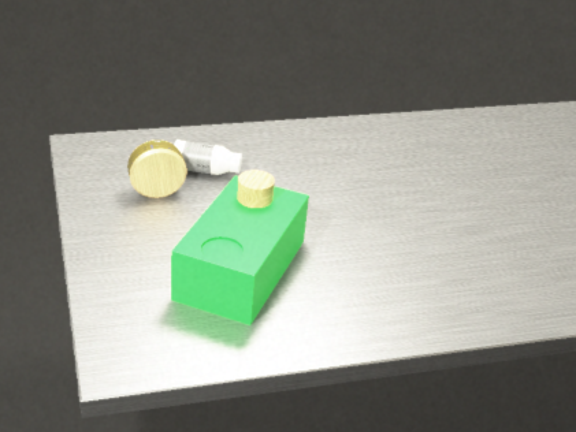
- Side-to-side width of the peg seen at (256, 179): 48mm
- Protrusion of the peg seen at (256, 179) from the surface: 30mm
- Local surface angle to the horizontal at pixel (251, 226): 0 degrees
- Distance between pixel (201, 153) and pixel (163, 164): 93mm
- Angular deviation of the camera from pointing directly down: 56 degrees
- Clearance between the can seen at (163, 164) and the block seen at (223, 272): 94mm
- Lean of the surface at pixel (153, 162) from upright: 1 degree
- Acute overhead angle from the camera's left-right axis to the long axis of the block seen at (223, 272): 70 degrees
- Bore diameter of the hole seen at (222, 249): 53mm
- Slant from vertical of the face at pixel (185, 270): 0 degrees
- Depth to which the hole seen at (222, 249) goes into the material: 4mm
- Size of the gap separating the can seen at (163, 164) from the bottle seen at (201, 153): 31mm
